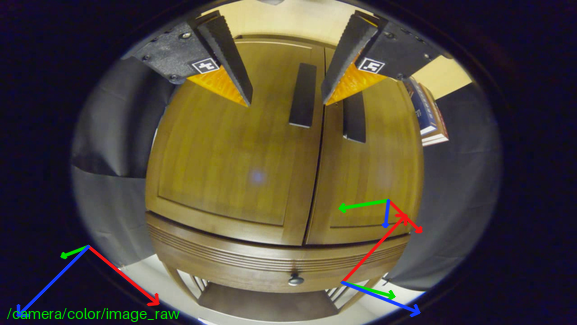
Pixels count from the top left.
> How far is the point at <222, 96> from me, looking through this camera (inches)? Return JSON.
{"value_in": 8.1}
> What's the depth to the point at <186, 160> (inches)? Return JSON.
{"value_in": 7.1}
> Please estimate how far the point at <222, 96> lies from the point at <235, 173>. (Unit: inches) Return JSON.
{"value_in": 5.9}
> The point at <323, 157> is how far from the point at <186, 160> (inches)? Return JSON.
{"value_in": 8.3}
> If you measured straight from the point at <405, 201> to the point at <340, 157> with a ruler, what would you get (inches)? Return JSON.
{"value_in": 7.9}
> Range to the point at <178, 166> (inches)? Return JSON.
{"value_in": 7.0}
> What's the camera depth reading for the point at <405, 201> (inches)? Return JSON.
{"value_in": 8.6}
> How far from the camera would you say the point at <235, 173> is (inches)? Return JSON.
{"value_in": 7.5}
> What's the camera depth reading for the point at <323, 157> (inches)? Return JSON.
{"value_in": 8.3}
